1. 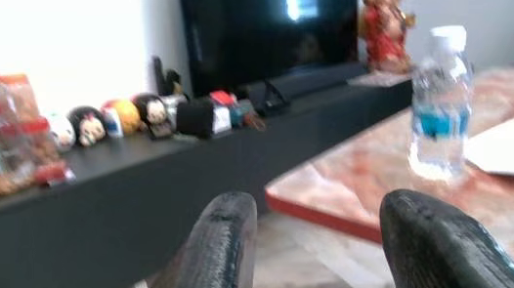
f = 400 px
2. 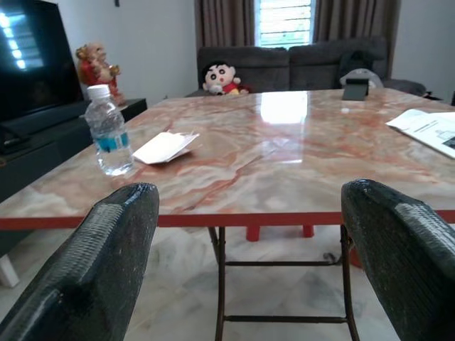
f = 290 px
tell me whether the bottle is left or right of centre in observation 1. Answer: Right
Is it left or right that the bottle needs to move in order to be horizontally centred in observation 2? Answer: Right
